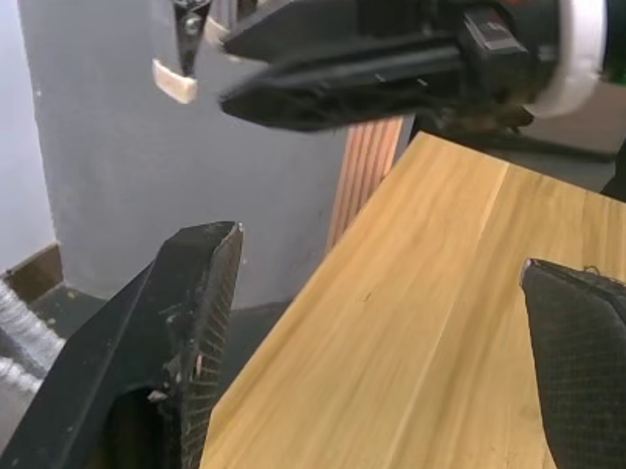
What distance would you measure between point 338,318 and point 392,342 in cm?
4.3

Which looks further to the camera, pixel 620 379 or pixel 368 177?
pixel 368 177

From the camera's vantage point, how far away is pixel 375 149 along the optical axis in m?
0.560

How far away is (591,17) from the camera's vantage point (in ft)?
0.544

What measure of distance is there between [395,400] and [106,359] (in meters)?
0.331

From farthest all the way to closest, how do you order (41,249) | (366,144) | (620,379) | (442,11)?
(41,249)
(366,144)
(442,11)
(620,379)

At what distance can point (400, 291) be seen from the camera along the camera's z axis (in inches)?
17.72

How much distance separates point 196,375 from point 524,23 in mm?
143

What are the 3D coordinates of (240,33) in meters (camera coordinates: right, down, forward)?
(-0.023, -0.064, 0.193)

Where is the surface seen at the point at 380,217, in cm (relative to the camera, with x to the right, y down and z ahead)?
(6.0, -1.5, 53.0)

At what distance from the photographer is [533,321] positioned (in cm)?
9.9

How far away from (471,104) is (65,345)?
0.139m

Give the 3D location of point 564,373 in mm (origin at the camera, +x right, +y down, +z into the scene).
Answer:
(36, 20, 85)

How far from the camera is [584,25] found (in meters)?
0.166

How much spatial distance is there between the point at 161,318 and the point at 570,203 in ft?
1.751

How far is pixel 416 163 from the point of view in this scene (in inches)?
23.89

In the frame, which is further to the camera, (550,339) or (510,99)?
(510,99)

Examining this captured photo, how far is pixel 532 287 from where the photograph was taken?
0.332 feet

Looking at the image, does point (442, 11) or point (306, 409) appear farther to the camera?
point (306, 409)

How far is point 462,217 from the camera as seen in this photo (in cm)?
52.8

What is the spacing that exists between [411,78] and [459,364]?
0.895 feet

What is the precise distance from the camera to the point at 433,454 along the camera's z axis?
34.4 centimetres

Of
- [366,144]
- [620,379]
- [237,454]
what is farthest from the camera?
[366,144]
